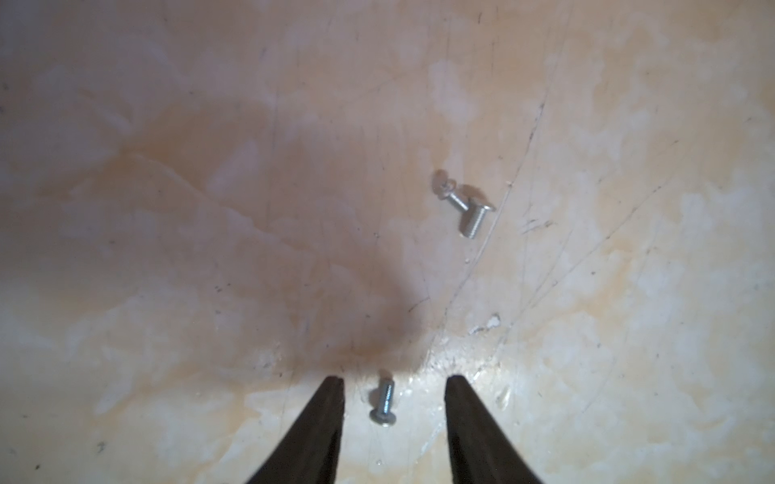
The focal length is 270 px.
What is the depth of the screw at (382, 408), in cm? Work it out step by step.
Actual span ≈ 2.0 cm
Endpoints: (381, 379), (383, 426)
Span in pixels = sqrt((383 - 381)^2 + (426 - 379)^2) = 47 px
Depth = focal length * actual span / span in pixels = 270 * 2.0 / 47 = 11.5 cm
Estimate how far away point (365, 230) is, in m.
0.112
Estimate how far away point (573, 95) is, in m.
0.115
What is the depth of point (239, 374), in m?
0.112
